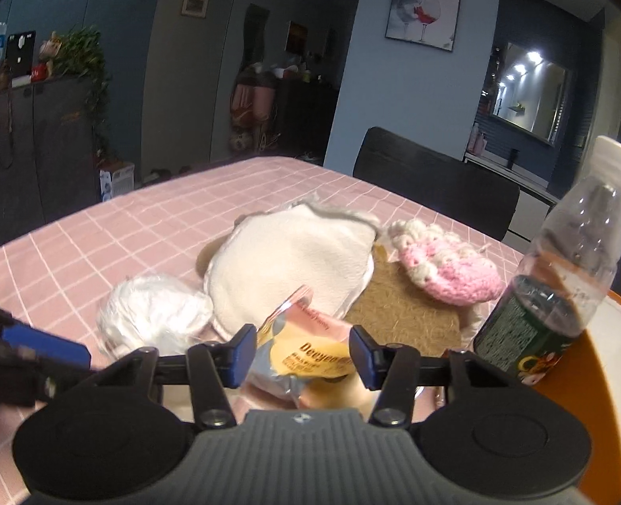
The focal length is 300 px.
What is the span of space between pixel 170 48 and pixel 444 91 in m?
1.98

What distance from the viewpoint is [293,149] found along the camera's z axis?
323.6cm

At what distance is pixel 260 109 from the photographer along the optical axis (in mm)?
2694

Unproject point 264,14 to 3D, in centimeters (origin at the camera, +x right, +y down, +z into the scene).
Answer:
(-44.1, -237.9, 225.1)

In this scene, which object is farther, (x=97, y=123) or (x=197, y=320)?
(x=97, y=123)

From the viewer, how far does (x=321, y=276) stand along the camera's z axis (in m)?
0.23

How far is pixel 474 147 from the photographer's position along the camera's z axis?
1944mm

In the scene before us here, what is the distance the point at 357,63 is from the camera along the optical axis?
5.591 ft

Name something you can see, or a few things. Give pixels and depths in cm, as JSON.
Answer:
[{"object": "snack packet", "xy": [304, 350], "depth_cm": 18.9}]

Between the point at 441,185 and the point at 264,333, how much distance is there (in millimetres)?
594

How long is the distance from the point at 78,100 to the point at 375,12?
188.4 cm

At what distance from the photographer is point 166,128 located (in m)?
2.08

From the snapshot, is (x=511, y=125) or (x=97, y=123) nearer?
(x=97, y=123)

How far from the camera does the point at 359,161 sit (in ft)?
2.37

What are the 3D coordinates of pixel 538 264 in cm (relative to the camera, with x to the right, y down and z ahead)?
(12.8, 0.6, 13.1)

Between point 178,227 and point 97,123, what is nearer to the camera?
point 178,227

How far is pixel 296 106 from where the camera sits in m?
2.93

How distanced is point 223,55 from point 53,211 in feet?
6.37
